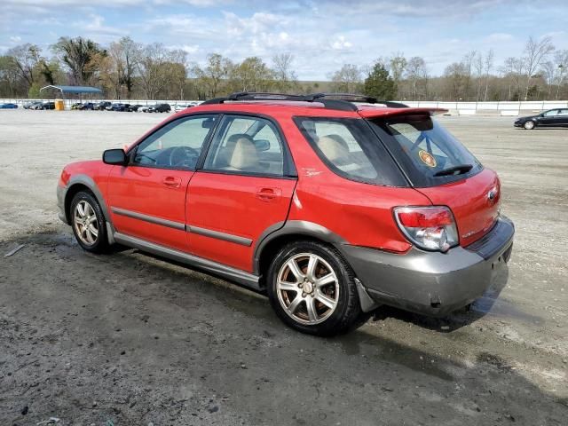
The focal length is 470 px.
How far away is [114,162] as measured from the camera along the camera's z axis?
14.9 feet

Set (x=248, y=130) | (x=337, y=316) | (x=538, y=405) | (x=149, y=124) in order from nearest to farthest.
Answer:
1. (x=538, y=405)
2. (x=337, y=316)
3. (x=248, y=130)
4. (x=149, y=124)

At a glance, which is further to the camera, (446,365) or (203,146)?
(203,146)

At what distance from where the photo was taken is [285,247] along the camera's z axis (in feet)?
11.4

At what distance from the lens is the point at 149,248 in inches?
176

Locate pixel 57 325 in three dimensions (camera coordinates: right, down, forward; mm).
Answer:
(-1705, 844, 3562)

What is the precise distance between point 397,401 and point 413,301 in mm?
612

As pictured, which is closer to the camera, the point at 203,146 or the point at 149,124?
the point at 203,146

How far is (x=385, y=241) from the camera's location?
2.99 metres

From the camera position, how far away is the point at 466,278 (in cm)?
295

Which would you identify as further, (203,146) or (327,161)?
(203,146)

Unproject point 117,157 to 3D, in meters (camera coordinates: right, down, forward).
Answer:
(-1.60, -0.53, 4.55)

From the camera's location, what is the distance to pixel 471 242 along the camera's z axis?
3205mm

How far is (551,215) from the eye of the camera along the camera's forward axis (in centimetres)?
701

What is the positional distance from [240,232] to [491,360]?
1964 millimetres

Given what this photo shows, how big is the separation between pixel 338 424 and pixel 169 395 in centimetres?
99

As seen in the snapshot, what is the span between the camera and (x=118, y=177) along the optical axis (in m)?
4.61

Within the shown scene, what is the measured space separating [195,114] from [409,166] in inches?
80.0

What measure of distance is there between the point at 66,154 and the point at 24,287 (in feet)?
36.4

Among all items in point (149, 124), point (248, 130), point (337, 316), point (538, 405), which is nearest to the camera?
point (538, 405)

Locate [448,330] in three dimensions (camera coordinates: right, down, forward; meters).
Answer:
(1.24, 0.89, 3.57)

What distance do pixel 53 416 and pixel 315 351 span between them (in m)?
1.61

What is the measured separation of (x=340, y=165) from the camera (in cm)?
328
